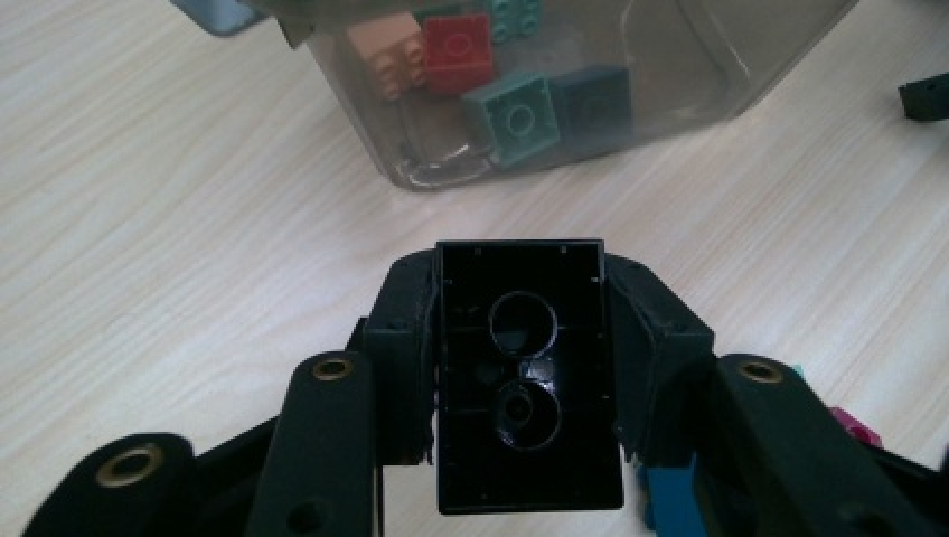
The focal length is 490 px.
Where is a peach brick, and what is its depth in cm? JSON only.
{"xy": [386, 52], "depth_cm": 13.9}
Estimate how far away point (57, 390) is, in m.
0.206
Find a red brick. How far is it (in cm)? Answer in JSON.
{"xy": [459, 52], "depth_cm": 14.5}
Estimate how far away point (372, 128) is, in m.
0.180
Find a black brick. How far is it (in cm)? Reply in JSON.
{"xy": [527, 374], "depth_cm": 9.2}
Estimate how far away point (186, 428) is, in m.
0.199
